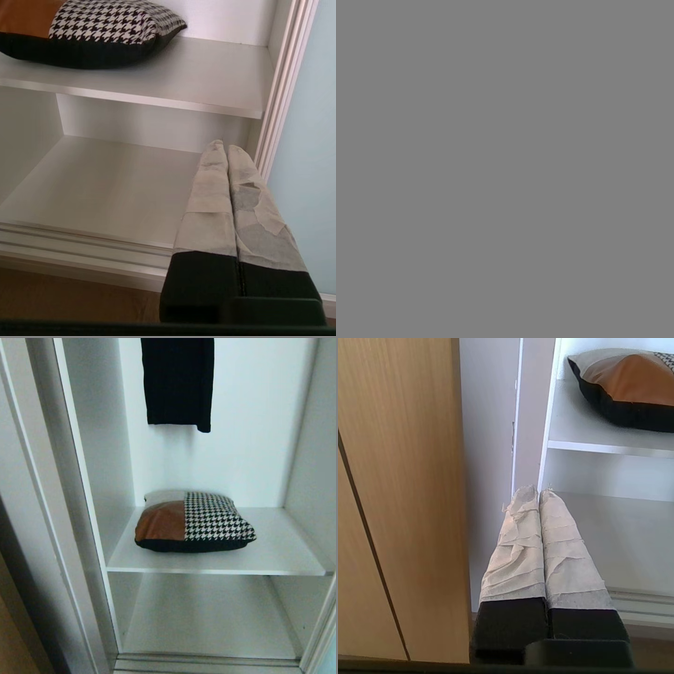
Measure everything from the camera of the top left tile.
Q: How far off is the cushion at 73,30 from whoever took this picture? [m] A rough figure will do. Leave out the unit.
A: 0.62
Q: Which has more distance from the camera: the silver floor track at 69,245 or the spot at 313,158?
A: silver floor track at 69,245
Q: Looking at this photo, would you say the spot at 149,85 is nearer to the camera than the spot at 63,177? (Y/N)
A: Y.
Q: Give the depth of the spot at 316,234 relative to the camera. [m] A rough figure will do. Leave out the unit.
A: 0.61
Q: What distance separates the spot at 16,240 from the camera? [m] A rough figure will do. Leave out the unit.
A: 0.88
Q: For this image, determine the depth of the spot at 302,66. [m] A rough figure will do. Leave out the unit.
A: 0.42
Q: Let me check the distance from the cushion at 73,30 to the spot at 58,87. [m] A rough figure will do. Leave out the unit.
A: 0.12
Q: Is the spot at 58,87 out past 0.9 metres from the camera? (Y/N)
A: N.
